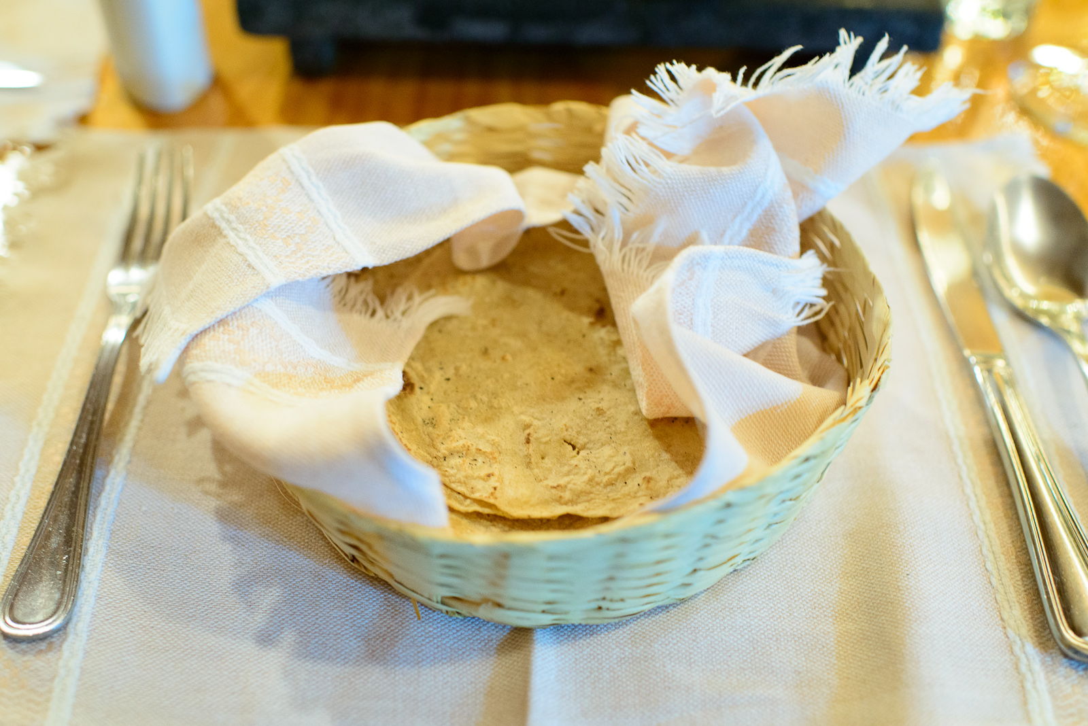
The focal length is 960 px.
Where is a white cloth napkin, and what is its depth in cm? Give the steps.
Pixel: (638, 227)
Edge pixels: (148, 351), (957, 110)
Size in pixels = sqrt((957 - 148)^2 + (351 - 110)^2) = 844 px
Physical size: about 30.5 cm
Depth = focal length * physical size / size in pixels = 960 * 30.5 / 844 = 34.7 cm
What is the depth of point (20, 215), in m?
0.447
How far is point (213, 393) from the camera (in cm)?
29.7
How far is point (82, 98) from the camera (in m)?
0.526
